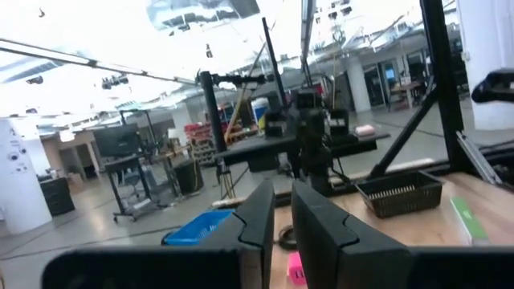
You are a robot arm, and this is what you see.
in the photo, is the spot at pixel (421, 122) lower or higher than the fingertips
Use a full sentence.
The spot at pixel (421, 122) is higher in the photo.
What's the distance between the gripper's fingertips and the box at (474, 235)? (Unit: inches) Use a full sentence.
Right now, the box at (474, 235) is 12 in from the gripper tips.
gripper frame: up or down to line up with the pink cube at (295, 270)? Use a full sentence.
In the tool frame, pointing straight at the pink cube at (295, 270) requires the gripper to move down.
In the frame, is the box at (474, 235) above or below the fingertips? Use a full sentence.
In the frame, the box at (474, 235) is below the fingertips.
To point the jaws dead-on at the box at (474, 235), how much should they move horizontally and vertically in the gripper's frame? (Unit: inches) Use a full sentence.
To line the gripper up with the box at (474, 235) in its own frame, it should move 9 in right and 6 in down.
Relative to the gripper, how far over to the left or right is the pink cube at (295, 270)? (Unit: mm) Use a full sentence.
To be in line with the pink cube at (295, 270), the fingertips should slide 49 mm right.
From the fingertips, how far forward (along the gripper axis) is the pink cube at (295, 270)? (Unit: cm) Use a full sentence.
In the gripper's forward direction, the gap from the tips to the pink cube at (295, 270) measures 24 cm.
